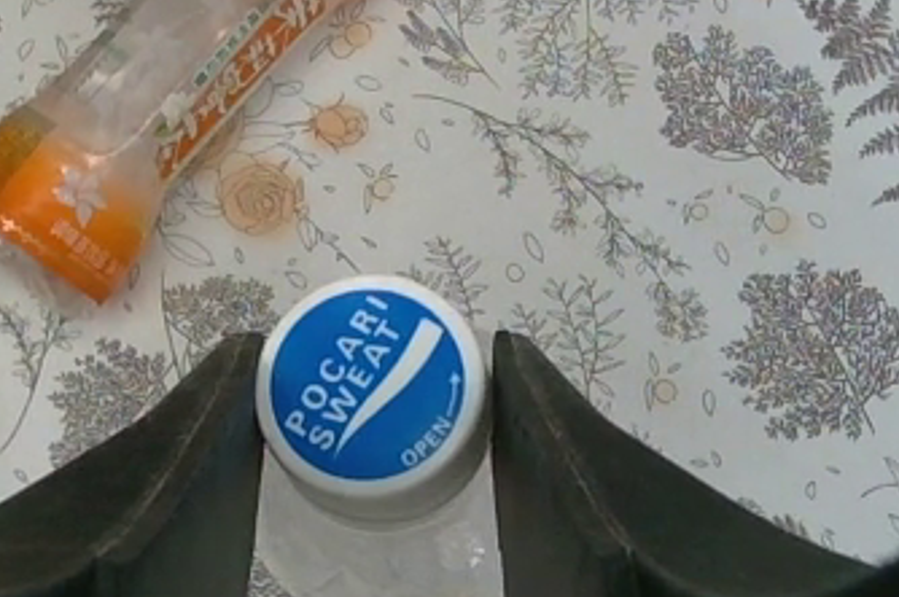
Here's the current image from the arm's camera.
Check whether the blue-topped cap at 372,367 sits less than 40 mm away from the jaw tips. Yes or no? yes
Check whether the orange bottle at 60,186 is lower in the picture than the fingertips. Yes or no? no
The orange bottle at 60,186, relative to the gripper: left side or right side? left
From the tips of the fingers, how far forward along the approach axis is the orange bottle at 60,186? about 12.6 cm
